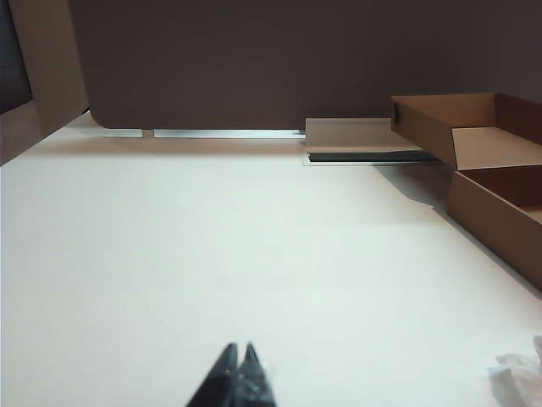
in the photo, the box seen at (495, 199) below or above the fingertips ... above
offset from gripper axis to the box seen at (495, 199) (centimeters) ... right: 24.2; down: 11.9
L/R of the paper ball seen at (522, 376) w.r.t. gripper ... right
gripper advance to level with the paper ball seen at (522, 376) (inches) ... 4.2
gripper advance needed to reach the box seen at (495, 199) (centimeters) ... 30.7
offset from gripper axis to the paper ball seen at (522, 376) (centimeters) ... right: 17.3; down: 14.8
